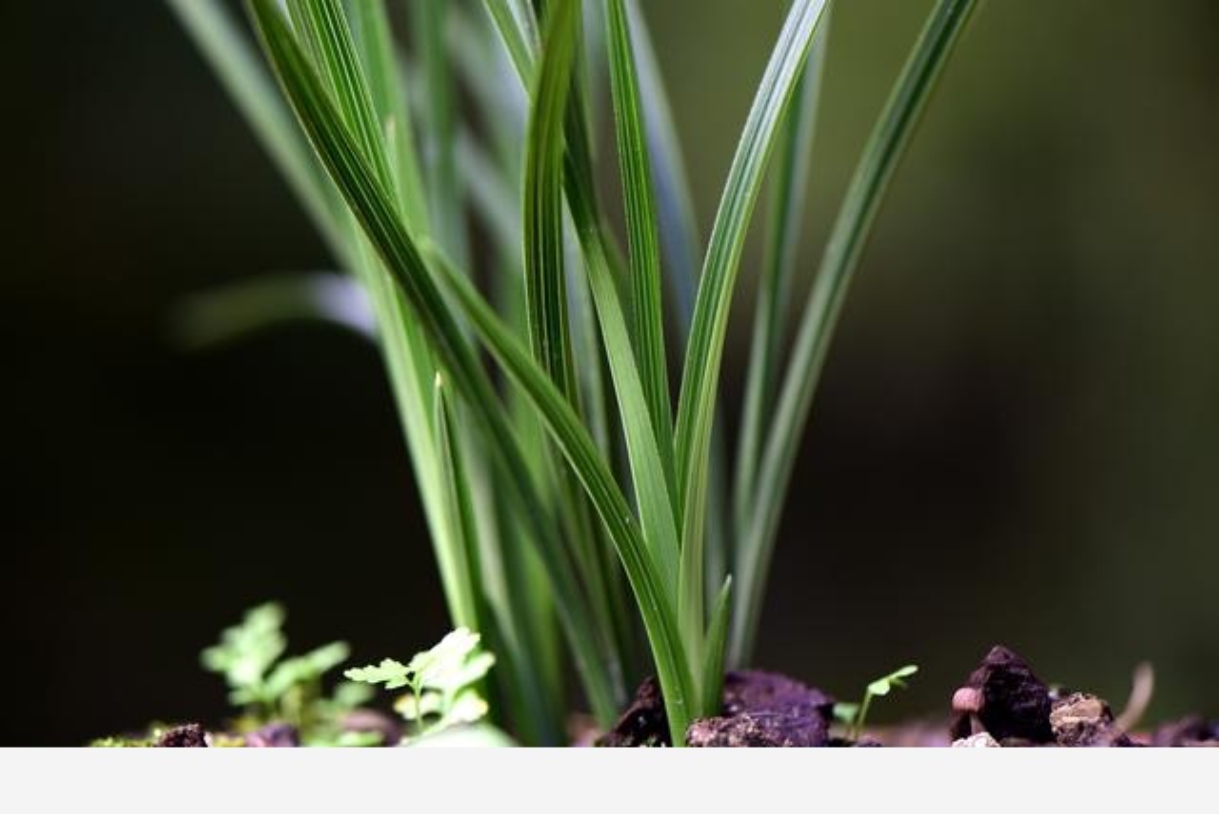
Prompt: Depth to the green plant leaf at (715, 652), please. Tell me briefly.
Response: It's 11.4 inches away.

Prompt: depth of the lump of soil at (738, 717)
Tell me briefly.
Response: It's 11.3 inches away.

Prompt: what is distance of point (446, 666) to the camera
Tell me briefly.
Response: 11.0 inches or so.

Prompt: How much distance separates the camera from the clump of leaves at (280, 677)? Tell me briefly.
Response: Roughly 14.0 inches.

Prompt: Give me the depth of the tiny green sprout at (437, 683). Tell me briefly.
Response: I'd estimate 11.1 inches.

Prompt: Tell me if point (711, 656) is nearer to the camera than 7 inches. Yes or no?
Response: No.

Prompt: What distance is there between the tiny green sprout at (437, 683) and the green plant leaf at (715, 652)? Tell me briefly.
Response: Around 1.8 inches, point to point.

